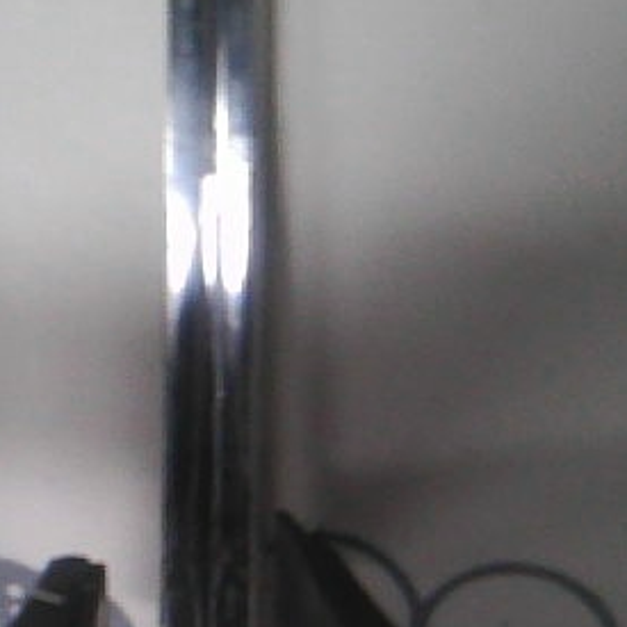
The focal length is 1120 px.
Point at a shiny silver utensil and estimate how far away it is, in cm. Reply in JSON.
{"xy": [217, 135], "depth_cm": 11.9}
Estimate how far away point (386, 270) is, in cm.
11.9
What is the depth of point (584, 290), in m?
0.11
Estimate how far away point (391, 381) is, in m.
0.12
